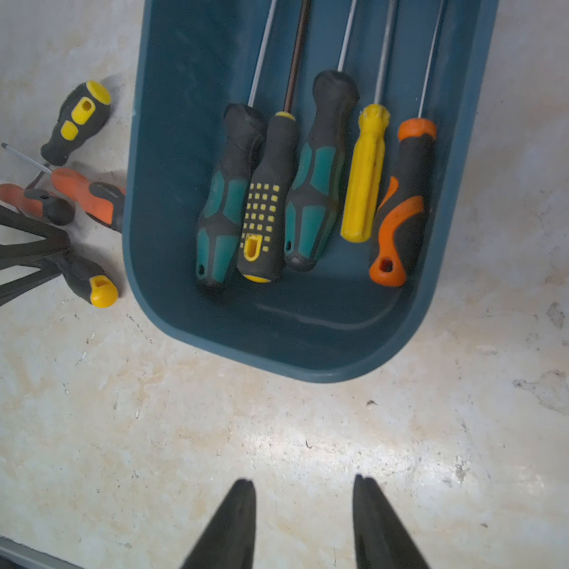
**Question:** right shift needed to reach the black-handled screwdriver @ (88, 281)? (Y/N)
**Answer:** N

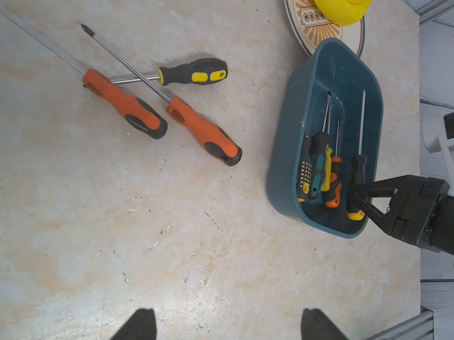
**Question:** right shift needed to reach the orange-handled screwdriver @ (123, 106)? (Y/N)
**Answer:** N

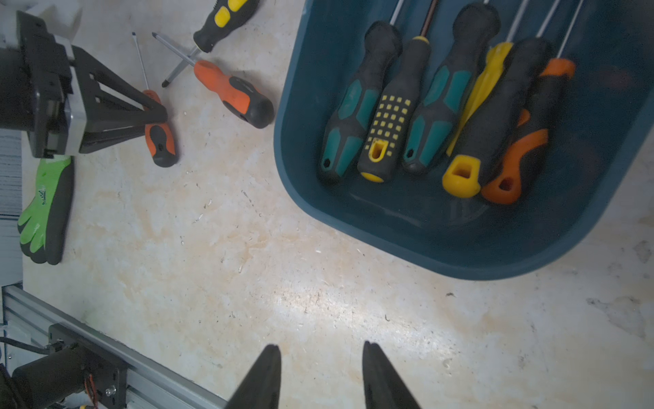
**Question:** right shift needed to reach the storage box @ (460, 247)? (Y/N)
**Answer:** Y

